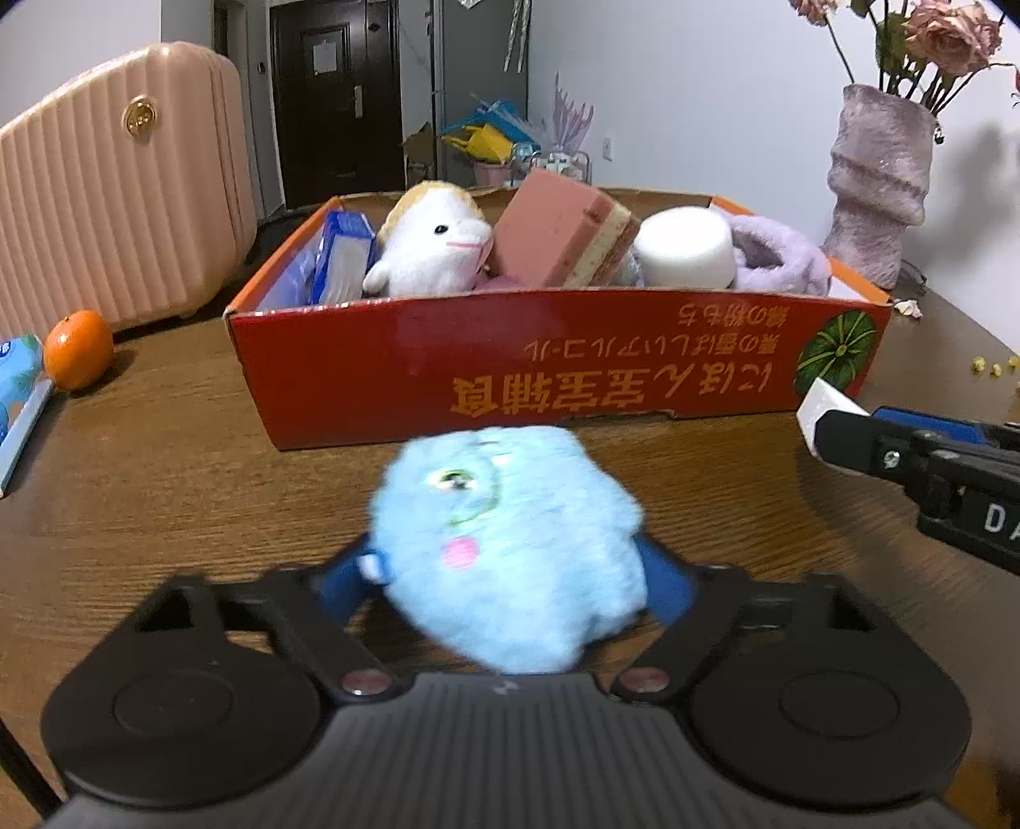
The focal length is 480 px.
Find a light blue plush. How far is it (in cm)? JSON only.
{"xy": [554, 579], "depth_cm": 11.8}
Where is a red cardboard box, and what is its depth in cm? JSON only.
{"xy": [366, 370], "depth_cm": 18.2}
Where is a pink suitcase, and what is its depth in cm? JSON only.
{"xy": [129, 205], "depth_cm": 24.3}
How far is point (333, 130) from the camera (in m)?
3.584
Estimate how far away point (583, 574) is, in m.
0.123
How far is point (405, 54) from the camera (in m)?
3.272
